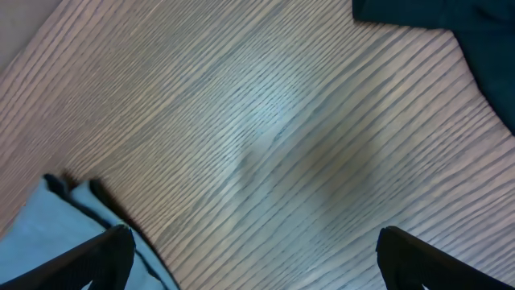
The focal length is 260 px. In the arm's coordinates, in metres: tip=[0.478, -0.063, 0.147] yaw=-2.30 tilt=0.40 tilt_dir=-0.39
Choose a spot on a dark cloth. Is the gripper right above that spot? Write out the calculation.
Dark cloth: pixel (479, 19)
Spot straight below the gripper: (279, 172)
Offset right in the picture ≈ 0.161 m
Offset up in the picture ≈ 0.129 m
Picture right, in the arm's axes = (cos(yaw), sin(yaw)) = (cos(-2.30), sin(-2.30)) = (-0.666, -0.746)
Picture up, in the arm's axes = (-sin(yaw), cos(yaw)) = (0.746, -0.666)
Move = offset right · picture right + offset up · picture up = 0.161 · (-0.666, -0.746) + 0.129 · (0.746, -0.666) = (-0.011, -0.206) m
Goal = tip + move = (0.478, -0.063) + (-0.011, -0.206) = (0.467, -0.269) m
Length of the move = √((-0.011)² + (-0.206)²) = 0.206 m
Lined up (within 0.02 m)? 0.206 ≥ 0.02, so no
